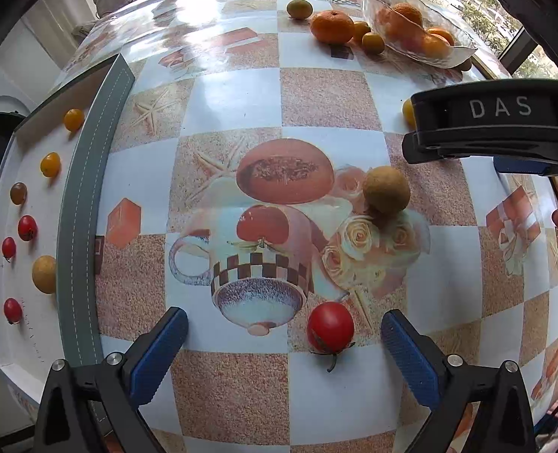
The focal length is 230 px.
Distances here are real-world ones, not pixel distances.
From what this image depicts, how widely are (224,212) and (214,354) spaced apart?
0.247 feet

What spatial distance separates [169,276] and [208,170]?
6.3cm

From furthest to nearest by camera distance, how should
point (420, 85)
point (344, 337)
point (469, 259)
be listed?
point (420, 85) > point (469, 259) > point (344, 337)

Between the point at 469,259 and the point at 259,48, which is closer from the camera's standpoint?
the point at 469,259

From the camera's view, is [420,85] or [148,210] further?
[420,85]

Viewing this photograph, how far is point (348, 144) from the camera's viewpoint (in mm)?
130

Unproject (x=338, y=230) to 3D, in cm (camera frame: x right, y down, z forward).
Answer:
(3.1, 0.2, 11.7)

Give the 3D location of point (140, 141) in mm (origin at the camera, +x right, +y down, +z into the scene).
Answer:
(-97, -62, 135)

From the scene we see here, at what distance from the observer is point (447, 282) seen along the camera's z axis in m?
0.108

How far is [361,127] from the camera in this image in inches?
5.23

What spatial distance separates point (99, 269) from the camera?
0.376 ft

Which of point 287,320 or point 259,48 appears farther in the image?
point 259,48

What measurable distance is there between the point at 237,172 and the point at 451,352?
169mm

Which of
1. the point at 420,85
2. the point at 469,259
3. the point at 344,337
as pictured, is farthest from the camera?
the point at 420,85

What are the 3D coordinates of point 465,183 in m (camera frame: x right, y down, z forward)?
(0.131, -0.034, 0.124)

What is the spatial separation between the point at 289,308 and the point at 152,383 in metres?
0.073

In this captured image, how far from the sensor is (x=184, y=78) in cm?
14.9

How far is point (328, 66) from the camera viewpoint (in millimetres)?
148

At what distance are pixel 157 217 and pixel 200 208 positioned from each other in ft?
0.089

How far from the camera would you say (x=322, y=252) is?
0.114 meters

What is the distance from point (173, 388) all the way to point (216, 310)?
0.057 m

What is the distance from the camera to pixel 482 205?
11.9cm

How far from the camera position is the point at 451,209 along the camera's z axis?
119mm
